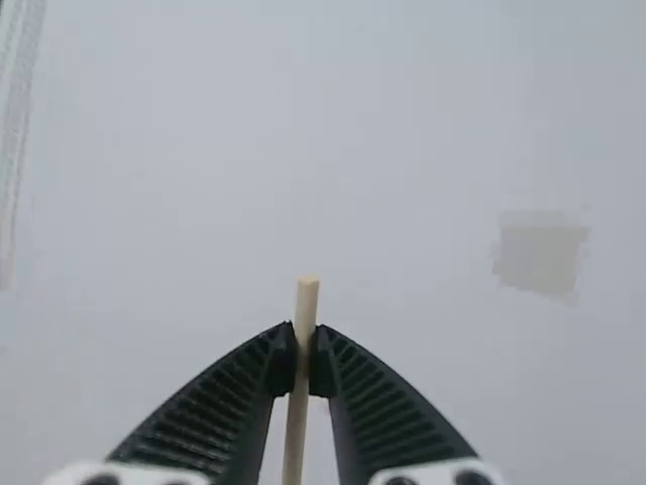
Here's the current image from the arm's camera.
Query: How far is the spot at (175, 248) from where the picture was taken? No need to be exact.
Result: Roughly 16 in from the viewpoint.
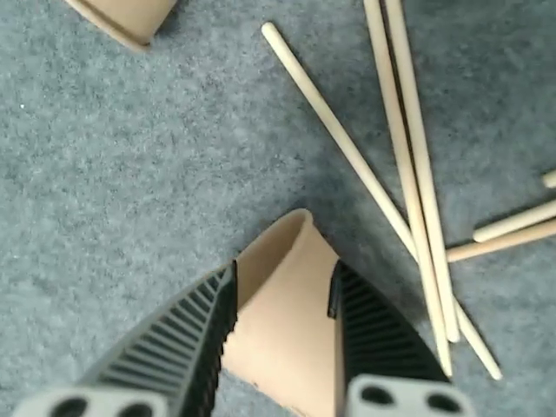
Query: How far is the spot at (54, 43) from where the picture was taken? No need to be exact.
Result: Roughly 8 in from the viewpoint.
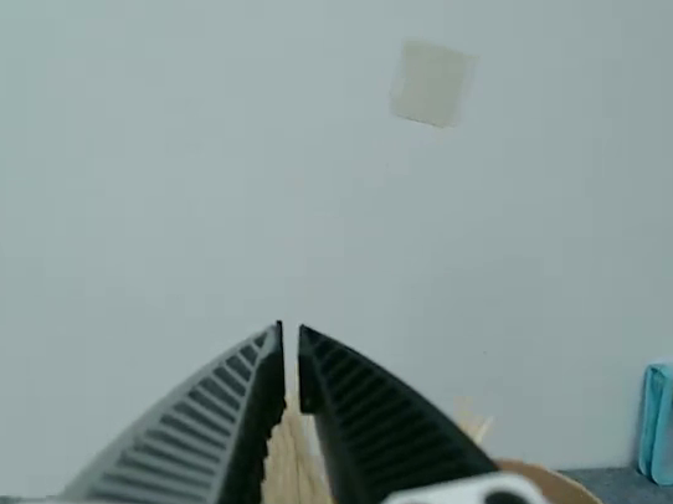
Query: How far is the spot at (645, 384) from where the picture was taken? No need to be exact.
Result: Roughly 22 in from the viewpoint.
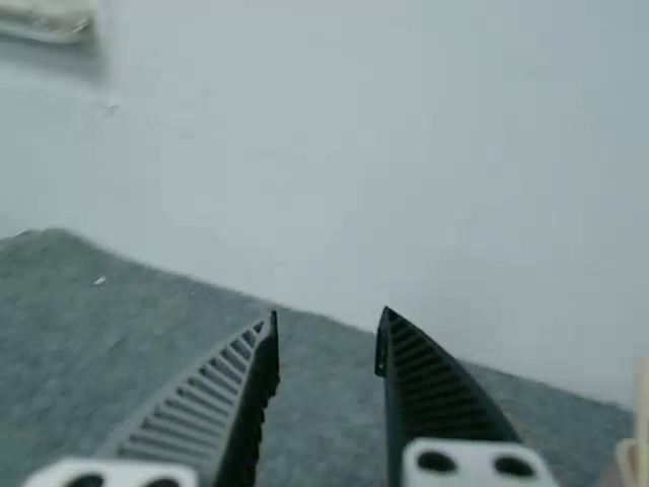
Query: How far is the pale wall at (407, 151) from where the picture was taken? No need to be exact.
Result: Roughly 16 in from the viewpoint.
